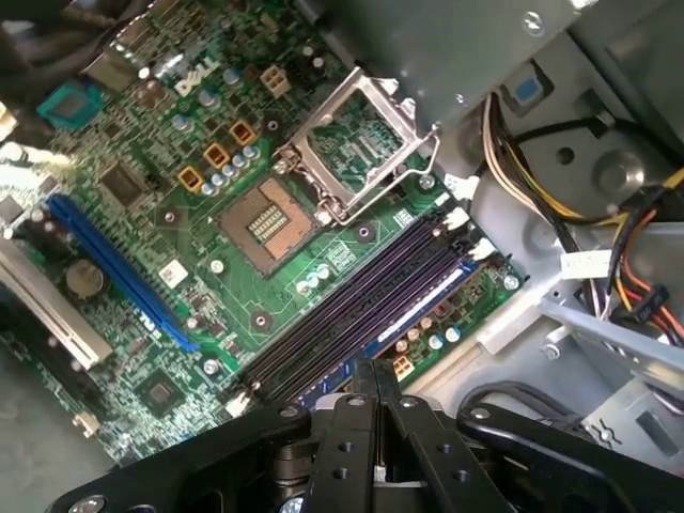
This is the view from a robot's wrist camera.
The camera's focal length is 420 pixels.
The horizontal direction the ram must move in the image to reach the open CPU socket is left.
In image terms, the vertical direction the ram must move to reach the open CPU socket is up.
